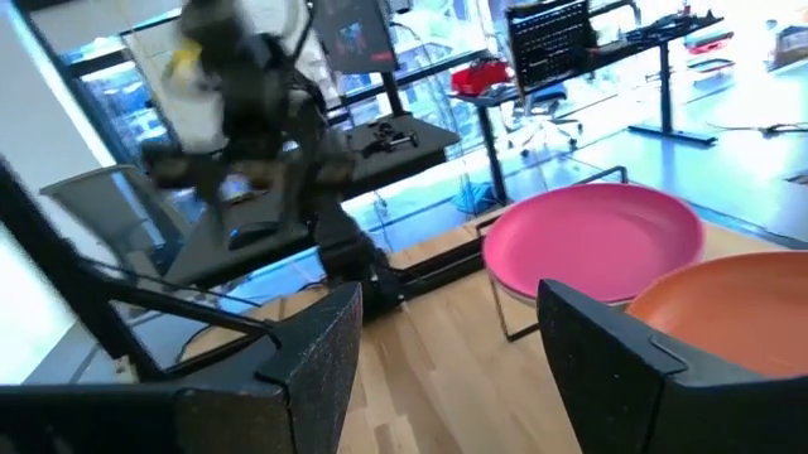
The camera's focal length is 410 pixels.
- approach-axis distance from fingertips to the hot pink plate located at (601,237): 0.291 m.
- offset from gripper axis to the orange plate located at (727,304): 0.211 m right / 0.095 m down.
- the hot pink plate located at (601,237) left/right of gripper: Right.
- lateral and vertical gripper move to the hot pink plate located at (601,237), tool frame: 0.182 m right / 0.100 m down.
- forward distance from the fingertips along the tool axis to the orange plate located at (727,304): 0.153 m.
